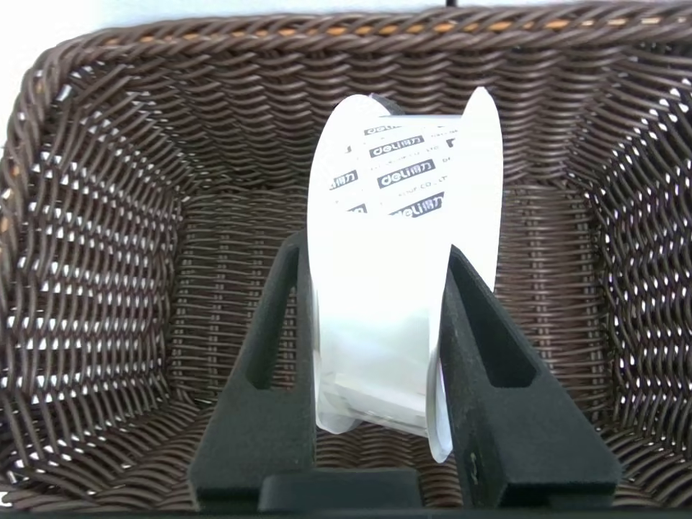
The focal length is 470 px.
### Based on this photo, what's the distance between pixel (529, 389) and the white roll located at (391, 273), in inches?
1.7 in

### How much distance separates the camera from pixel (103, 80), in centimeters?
20.2 cm

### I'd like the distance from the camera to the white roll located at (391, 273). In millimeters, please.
127 mm

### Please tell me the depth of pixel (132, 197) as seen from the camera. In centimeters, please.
23.7 cm

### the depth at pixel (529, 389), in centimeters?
10.3 cm

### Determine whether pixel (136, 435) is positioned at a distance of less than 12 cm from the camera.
no

